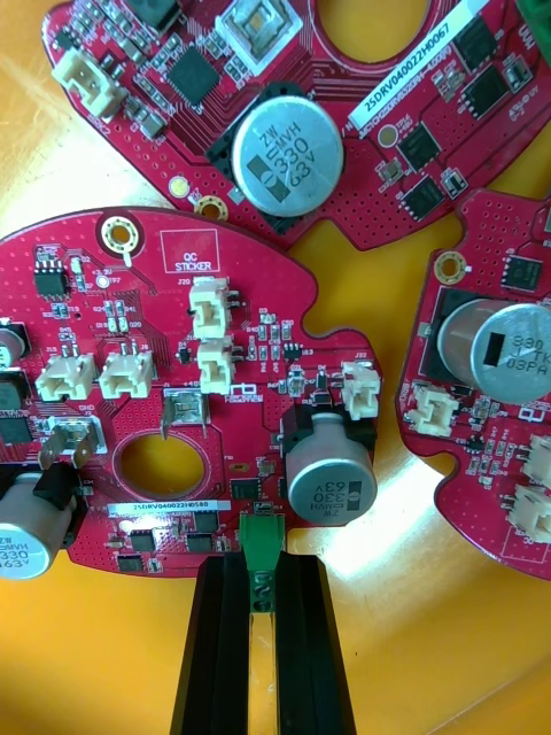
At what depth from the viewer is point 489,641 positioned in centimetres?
12.4

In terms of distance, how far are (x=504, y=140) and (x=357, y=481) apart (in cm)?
6.7

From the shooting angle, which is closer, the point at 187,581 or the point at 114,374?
the point at 114,374

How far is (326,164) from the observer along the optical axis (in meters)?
0.065

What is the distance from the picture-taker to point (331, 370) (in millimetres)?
86

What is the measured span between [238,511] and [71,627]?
0.071 meters

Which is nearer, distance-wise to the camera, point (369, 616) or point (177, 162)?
point (177, 162)

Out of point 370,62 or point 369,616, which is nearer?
point 370,62

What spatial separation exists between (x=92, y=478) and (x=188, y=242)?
0.056 metres

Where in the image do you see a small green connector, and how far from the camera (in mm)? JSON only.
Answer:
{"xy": [261, 534], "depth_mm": 95}

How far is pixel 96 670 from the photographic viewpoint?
13.4 centimetres

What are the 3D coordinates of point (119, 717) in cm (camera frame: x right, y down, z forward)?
(-4.6, 11.4, 14.1)

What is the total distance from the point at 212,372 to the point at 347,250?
0.036 meters

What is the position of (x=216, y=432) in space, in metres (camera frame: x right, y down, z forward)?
(-0.010, 0.015, 0.091)

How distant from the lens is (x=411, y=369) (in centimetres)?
8.8

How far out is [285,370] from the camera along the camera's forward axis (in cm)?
8.6

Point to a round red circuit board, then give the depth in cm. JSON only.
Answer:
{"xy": [172, 378], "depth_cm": 8.7}

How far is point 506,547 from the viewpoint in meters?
0.097

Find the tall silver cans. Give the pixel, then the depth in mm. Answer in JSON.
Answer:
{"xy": [332, 482], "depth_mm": 78}

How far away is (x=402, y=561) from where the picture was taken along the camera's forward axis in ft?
0.382
